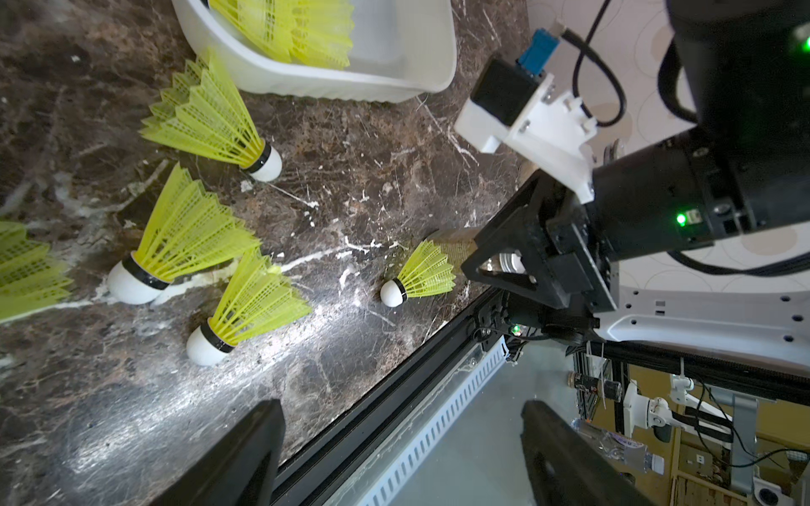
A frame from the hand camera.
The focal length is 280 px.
Centering the tool tip on the shuttlecock at (x=195, y=234) calls for a sideways translation of 4.6 inches to the left.
For the tool tip to get to the white storage box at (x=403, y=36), move it 0.1 inches to the right, 5.9 inches up and 13.2 inches forward.
The estimated depth of the shuttlecock at (x=195, y=234) from the camera is 6.4 inches.
